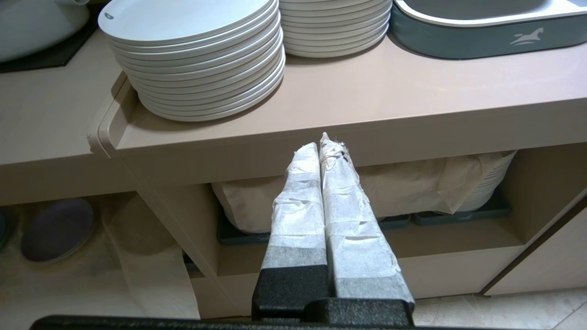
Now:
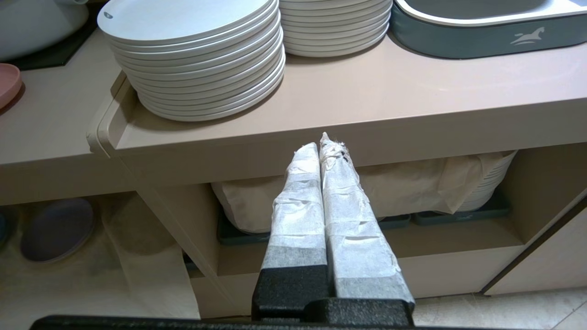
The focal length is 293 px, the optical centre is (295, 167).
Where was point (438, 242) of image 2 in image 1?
[438, 242]
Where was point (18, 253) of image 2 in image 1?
[19, 254]
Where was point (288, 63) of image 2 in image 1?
[288, 63]
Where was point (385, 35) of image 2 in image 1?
[385, 36]
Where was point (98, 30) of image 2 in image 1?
[99, 30]
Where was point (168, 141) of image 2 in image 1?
[168, 142]
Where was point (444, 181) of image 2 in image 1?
[444, 181]
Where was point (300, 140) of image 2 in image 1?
[300, 140]
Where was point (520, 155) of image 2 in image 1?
[519, 155]
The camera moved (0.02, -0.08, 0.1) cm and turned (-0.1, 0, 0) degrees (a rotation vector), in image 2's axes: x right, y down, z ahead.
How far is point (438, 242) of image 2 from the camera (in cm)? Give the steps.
Match in image 1: (438, 242)
Lens distortion: small
Corrected for the turn = (438, 242) rotated by (0.1, 0, 0) degrees = (438, 241)
Shift in y = 241 - 242 = -1 px, too small to triangulate
Estimated depth ≈ 79.8 cm
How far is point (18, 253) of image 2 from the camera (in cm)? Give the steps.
Match in image 1: (19, 254)
Lens distortion: small
Corrected for the turn = (19, 254) rotated by (0.1, 0, 0) degrees = (19, 253)
Shift in x = 19 - 18 = 1 px, too small to triangulate
Estimated depth ≈ 80.3 cm
